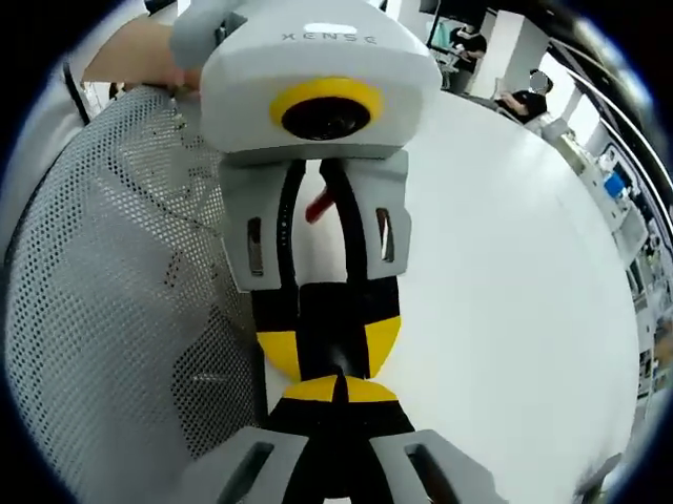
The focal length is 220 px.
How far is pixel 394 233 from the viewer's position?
0.107 meters

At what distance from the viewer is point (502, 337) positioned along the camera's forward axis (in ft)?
0.516

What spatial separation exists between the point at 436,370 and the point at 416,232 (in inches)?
4.84

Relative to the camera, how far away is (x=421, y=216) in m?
0.207

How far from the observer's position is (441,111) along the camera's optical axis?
364 mm

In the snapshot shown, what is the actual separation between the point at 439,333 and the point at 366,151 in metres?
0.141

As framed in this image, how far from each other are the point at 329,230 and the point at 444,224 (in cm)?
11.8

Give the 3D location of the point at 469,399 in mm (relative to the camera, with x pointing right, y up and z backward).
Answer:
(106, -105, -133)

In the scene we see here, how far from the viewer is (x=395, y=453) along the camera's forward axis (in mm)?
45

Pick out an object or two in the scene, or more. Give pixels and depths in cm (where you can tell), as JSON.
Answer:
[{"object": "seated person", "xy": [518, 101]}, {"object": "white table", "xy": [505, 316], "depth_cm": 16.6}]

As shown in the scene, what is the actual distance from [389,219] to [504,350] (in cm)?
16.7

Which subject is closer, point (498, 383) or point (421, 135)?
point (498, 383)

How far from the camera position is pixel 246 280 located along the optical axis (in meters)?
0.100

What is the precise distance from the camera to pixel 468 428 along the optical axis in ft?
0.399

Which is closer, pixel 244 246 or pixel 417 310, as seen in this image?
pixel 244 246

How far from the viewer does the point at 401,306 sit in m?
0.165

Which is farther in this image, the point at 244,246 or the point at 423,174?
the point at 423,174

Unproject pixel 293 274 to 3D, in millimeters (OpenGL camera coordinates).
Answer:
(-22, -3, -112)
